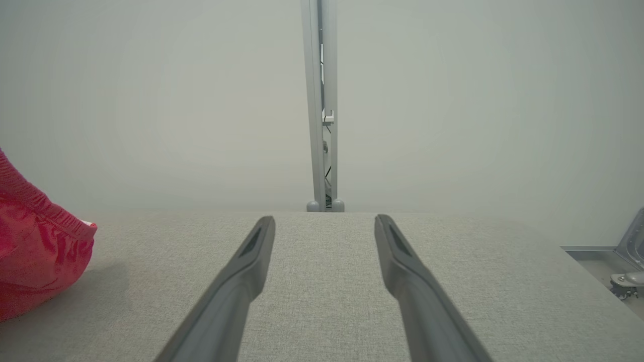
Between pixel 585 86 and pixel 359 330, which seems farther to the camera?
pixel 585 86

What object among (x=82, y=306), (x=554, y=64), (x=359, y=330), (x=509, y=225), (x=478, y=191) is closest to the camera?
(x=359, y=330)

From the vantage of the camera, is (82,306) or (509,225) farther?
(509,225)

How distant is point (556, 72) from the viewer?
0.566 metres

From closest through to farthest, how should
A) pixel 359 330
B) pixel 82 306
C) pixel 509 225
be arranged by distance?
pixel 359 330 → pixel 82 306 → pixel 509 225

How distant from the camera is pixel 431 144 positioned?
0.674 meters

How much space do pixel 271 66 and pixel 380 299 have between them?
58.5cm

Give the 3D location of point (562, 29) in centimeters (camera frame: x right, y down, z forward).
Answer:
(54.5, -38.8, 52.4)

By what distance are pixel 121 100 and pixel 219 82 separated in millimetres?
288

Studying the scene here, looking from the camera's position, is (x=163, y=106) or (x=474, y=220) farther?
(x=163, y=106)

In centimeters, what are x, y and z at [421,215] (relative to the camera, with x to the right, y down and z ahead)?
(18.5, 2.6, 45.6)

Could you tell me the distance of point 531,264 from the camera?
0.325m

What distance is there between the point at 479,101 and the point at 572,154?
317 millimetres

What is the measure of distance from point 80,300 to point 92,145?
66.1cm

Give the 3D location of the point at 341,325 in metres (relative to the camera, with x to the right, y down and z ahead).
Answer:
(0.020, 0.124, 0.248)

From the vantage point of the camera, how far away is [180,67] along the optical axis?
0.618 m

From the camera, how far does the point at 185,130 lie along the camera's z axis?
69.2cm

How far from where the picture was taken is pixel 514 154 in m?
0.666

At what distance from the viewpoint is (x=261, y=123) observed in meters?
0.674

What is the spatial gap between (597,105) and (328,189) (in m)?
0.730

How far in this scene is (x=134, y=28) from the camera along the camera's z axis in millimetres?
582

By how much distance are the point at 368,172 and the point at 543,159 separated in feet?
1.575

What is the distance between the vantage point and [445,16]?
1.764 ft
